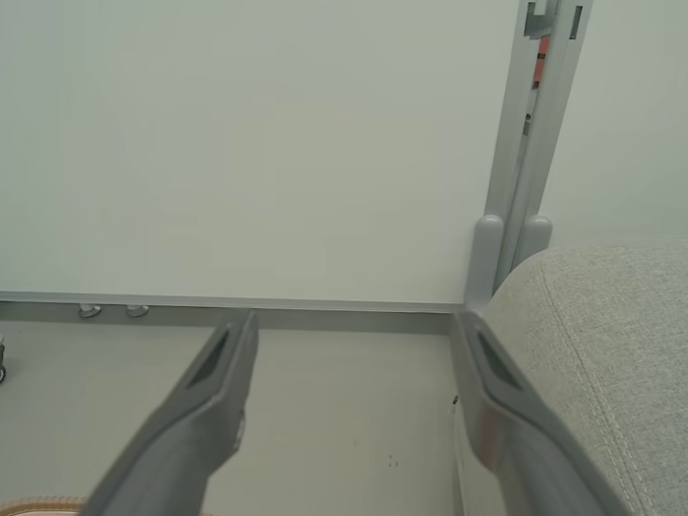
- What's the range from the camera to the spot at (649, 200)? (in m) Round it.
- The depth is 0.67 m.
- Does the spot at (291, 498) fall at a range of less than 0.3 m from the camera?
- no
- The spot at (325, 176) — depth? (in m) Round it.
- About 0.67 m from the camera.
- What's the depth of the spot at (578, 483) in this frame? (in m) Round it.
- Depth: 0.07 m.
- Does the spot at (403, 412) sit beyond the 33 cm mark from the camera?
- yes
